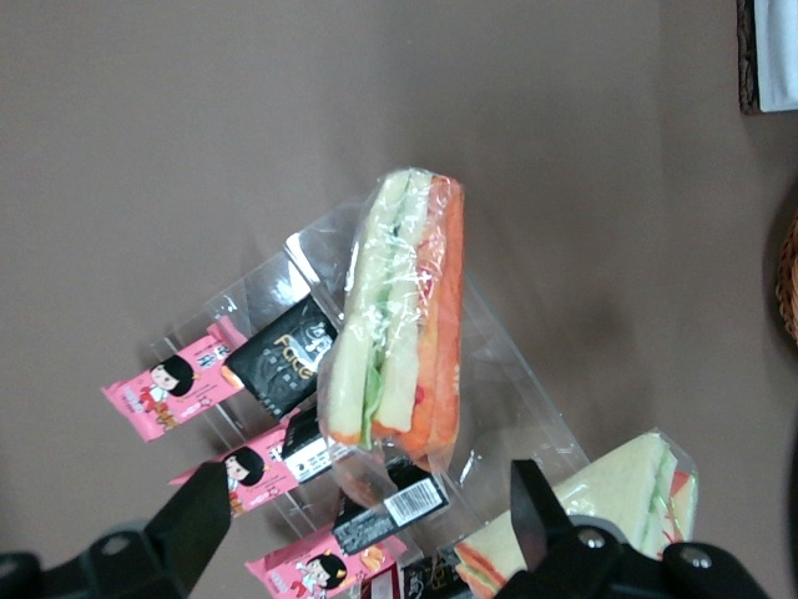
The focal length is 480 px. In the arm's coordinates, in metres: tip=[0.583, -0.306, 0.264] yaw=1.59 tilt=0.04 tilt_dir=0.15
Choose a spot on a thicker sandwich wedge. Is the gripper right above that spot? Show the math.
Thicker sandwich wedge: at (622, 493)
Spot straight below the gripper: (376, 447)
Gap right in the image ≈ 0.125 m
Gap up in the image ≈ -0.070 m
Image right, in the arm's axes = (cos(yaw), sin(yaw)) = (cos(1.59), sin(1.59)) = (-0.019, 1.000)
Image up, in the arm's axes = (-sin(yaw), cos(yaw)) = (-1.000, -0.019)
Move = gap right · image right + gap up · image up = 0.125 · (-0.019, 1.000) + (-0.070) · (-1.000, -0.019) = (0.068, 0.126) m
New position = tip + move = (0.583, -0.306) + (0.068, 0.126) = (0.651, -0.180) m
Distance to move = √(0.068² + 0.126²) = 0.143 m
Lined up (within 0.02 m)? 0.143 ≥ 0.02, so no
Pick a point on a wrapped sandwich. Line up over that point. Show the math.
Wrapped sandwich: at (395, 327)
Spot straight below the gripper: (376, 447)
Gap right in the image ≈ 0.007 m
Gap up in the image ≈ 0.036 m
Image right, in the arm's axes = (cos(yaw), sin(yaw)) = (cos(1.59), sin(1.59)) = (-0.019, 1.000)
Image up, in the arm's axes = (-sin(yaw), cos(yaw)) = (-1.000, -0.019)
Move = gap right · image right + gap up · image up = 0.007 · (-0.019, 1.000) + 0.036 · (-1.000, -0.019) = (-0.036, 0.006) m
New position = tip + move = (0.583, -0.306) + (-0.036, 0.006) = (0.547, -0.300) m
Distance to move = √((-0.036)² + 0.006²) = 0.036 m
Lined up already (within 0.02 m)? 0.036 ≥ 0.02, so no
